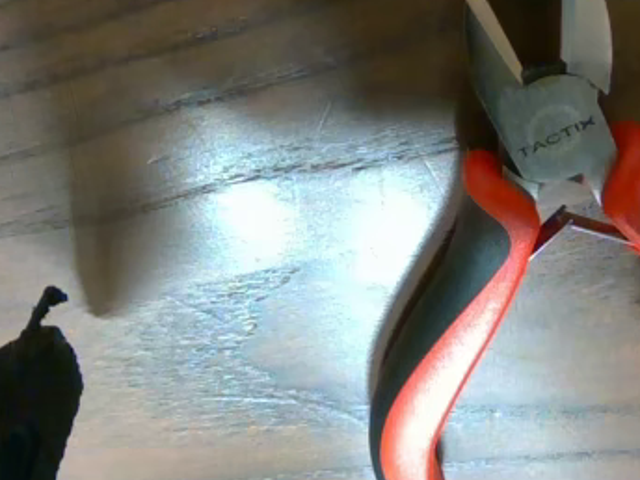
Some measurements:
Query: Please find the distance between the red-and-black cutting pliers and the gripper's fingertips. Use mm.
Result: Approximately 48 millimetres.
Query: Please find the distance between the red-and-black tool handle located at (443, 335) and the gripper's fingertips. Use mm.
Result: Approximately 15 millimetres.
